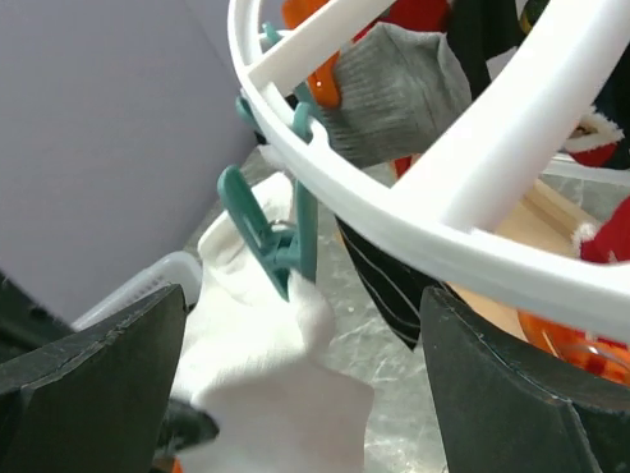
Can you see whether point (410,70) or point (91,263) is farther from the camera? point (91,263)
From this vantage point, how far off is point (525,469) in centimetres? approx. 7.2 cm
Please report the distance between the lens and point (338,333). (in centimetres) approx. 64.3 cm
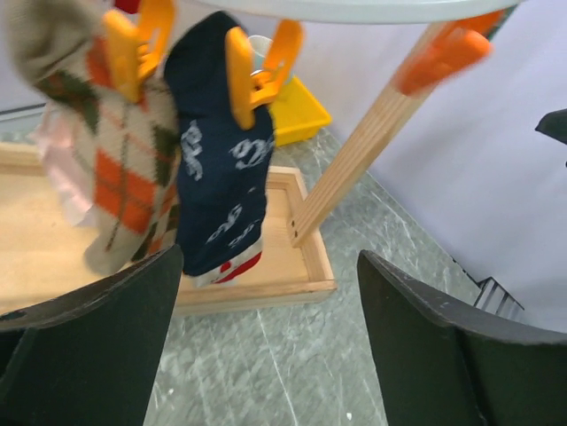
Can you see whether point (291,52) or point (415,366) is farther from the camera? point (291,52)
From this vantage point, how far off is point (390,19) in centimetres? approx. 13.1 cm
Please report the distance between the lens and point (311,370). (in centimetres) approx. 49.4 cm
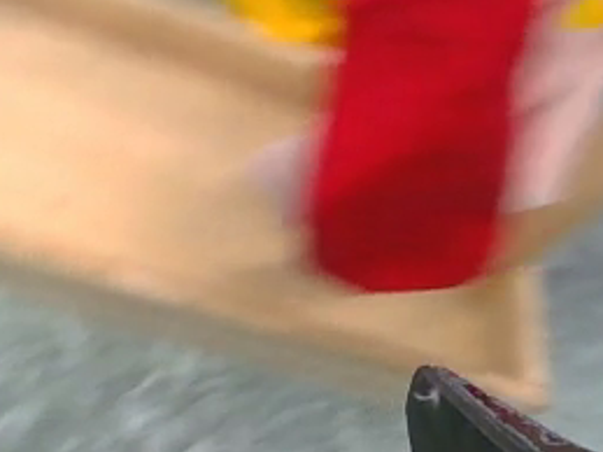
Can you see whether point (410,15) or point (264,271) is farther from the camera? point (264,271)
From this vantage point, how far off is point (103,17) in centimetres? approx. 64.1 cm
Please report the distance between the lens and point (82,96). (in centimetres) approx. 62.3 cm
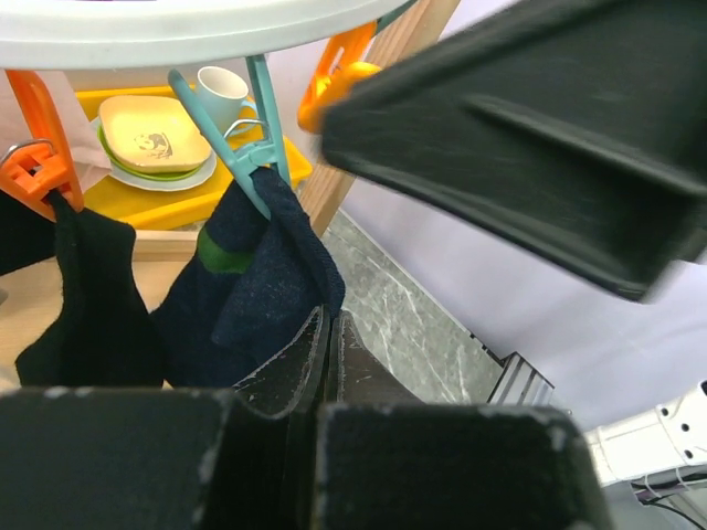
Can you see whether point (65,209) or point (225,182) is farther from the camera? point (225,182)
From this vantage point, how far off is point (600,29) in centimetres? approx. 8.1 cm
Please report the distance between the lens and point (531,35). (in centimetres) approx. 8.2 cm
